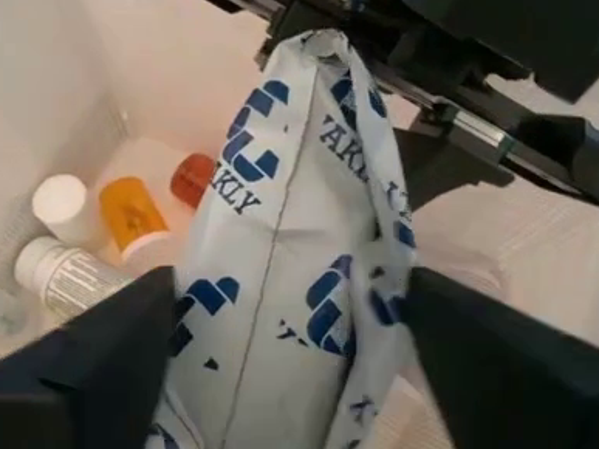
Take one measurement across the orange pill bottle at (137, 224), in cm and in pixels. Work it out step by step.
Actual span ≈ 4.0 cm
Endpoints: (114, 236), (160, 213)
Apparent span = √((160 - 114)² + (236 - 213)²) = 51 px
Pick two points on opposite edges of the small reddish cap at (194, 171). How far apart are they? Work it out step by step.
Actual span ≈ 4.5 cm
Endpoints: (180, 200), (203, 153)
Apparent span = √((203 - 180)² + (200 - 153)²) = 52 px
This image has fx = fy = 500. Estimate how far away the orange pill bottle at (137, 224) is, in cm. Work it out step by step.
Distance from the camera = focal length · actual span / apparent span = 500 · 4.0 / 51 = 39.2 cm
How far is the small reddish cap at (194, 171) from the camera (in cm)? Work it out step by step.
Distance from the camera = focal length · actual span / apparent span = 500 · 4.5 / 52 = 43.3 cm
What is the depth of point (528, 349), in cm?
6.6
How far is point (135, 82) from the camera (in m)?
0.40
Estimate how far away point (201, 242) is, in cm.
10.6
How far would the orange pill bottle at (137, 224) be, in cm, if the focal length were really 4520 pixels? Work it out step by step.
Distance from the camera = focal length · actual span / apparent span = 4520 · 4.0 / 51 = 354.5 cm
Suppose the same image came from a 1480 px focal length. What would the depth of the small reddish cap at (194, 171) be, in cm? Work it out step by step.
Distance from the camera = focal length · actual span / apparent span = 1480 · 4.5 / 52 = 128.1 cm
